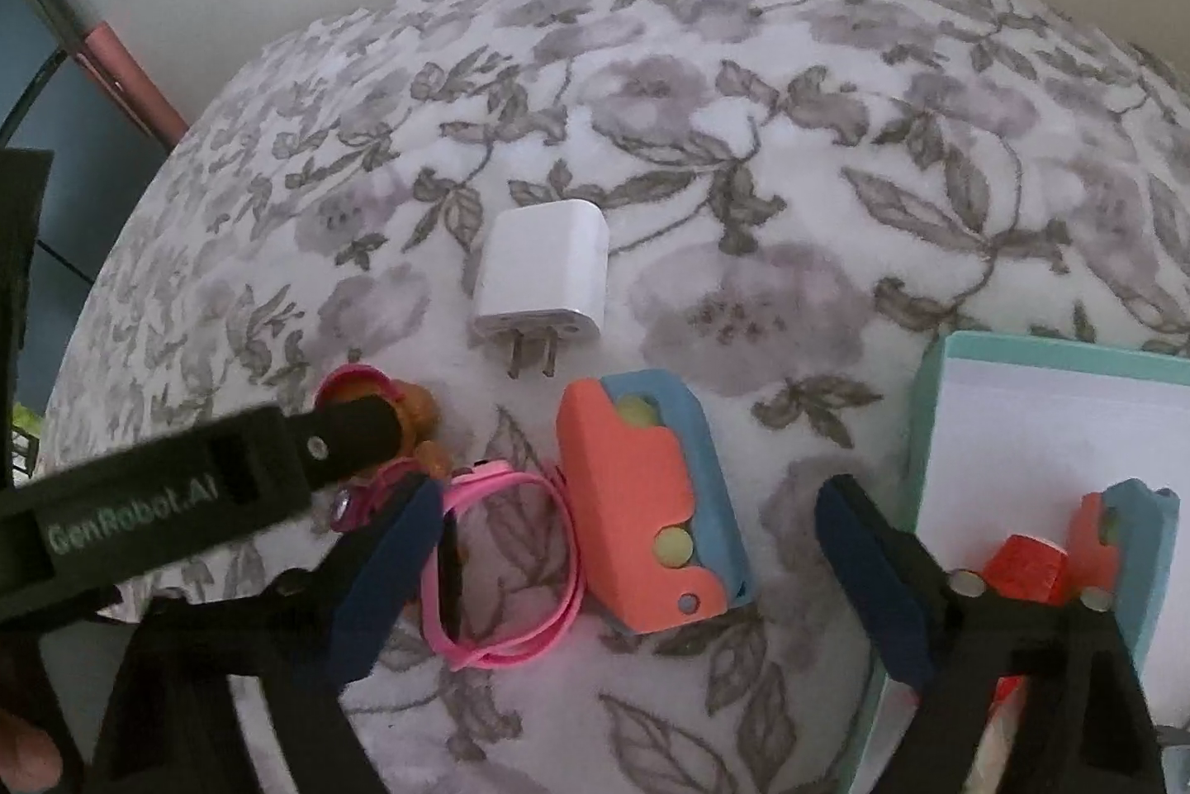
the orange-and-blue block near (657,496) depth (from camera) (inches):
4.8
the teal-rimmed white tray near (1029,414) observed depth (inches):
4.6
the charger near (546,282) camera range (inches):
6.0
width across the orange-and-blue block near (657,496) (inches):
1.6
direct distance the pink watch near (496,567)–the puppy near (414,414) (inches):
2.2
